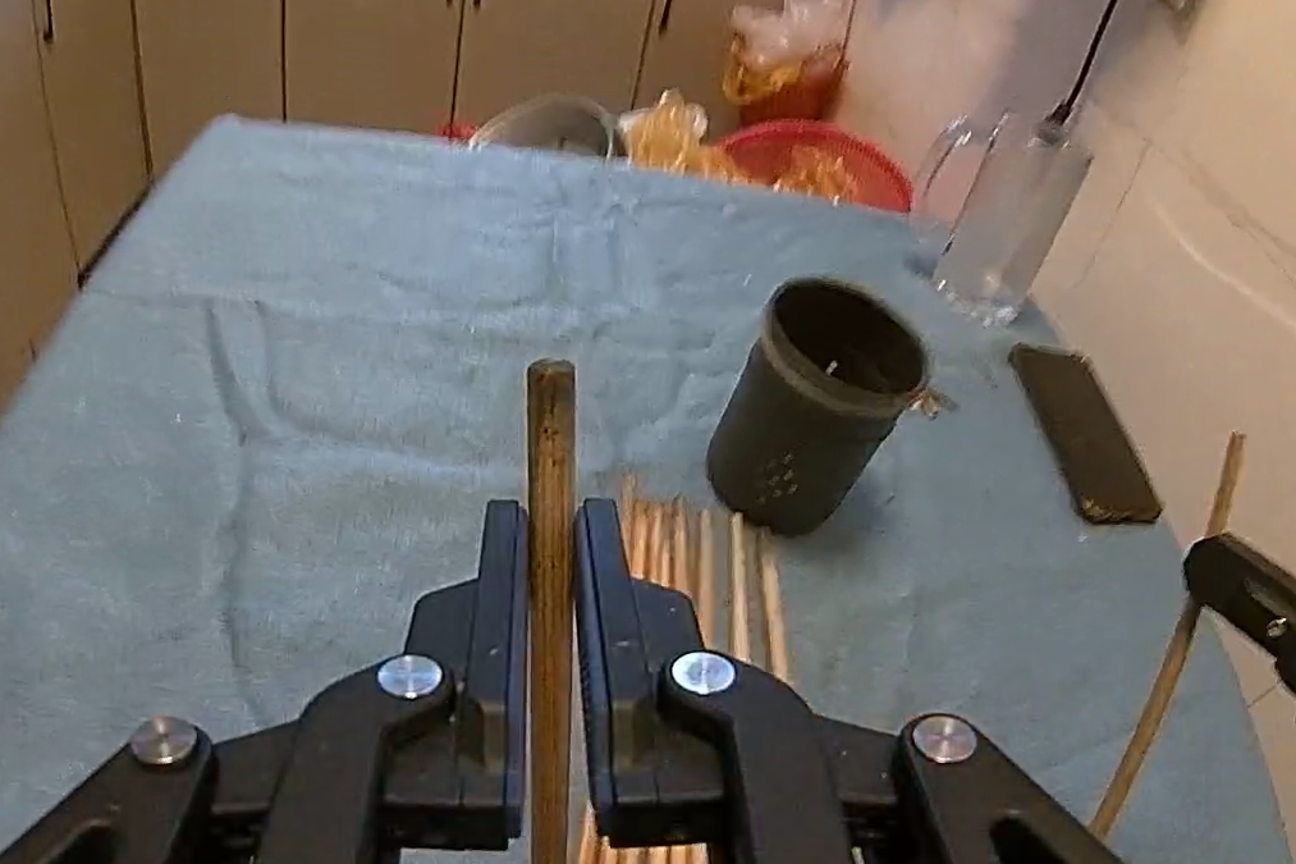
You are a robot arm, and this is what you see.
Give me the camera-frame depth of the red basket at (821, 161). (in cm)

100.8 cm

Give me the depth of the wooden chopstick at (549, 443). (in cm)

11.5 cm

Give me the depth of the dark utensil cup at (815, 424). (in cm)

31.5 cm

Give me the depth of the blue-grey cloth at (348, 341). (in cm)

42.5 cm

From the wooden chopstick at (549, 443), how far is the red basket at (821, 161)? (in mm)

1000 mm

